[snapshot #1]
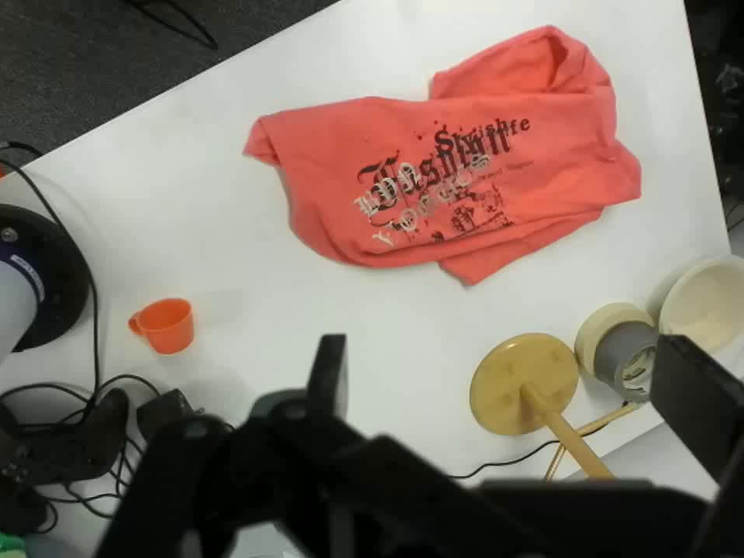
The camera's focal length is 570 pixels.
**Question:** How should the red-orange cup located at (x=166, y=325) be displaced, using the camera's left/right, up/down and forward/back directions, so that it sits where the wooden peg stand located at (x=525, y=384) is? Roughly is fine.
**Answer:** Right 0.44 m; down 0.10 m; forward 0.17 m

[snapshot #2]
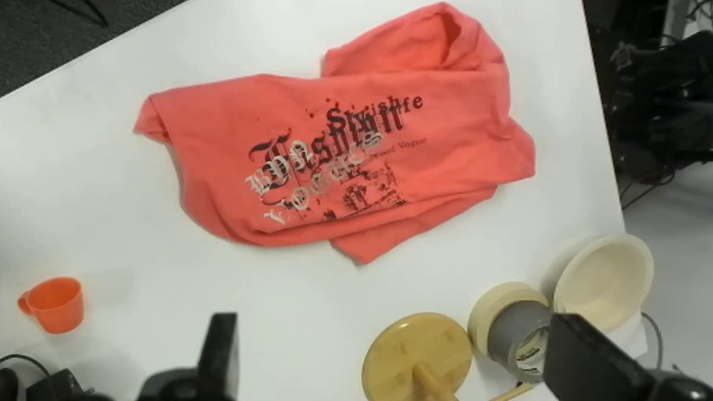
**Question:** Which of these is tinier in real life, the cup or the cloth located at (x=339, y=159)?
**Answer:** The cup

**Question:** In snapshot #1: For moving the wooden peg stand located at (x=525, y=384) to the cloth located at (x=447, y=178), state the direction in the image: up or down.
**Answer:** Up

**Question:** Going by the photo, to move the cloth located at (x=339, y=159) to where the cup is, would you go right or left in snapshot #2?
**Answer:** Left

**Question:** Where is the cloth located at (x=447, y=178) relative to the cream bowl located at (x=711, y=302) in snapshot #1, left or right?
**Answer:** Left

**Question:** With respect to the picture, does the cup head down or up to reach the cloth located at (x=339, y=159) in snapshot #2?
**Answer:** Up

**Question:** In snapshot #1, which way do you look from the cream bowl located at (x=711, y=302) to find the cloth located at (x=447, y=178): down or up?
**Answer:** Up

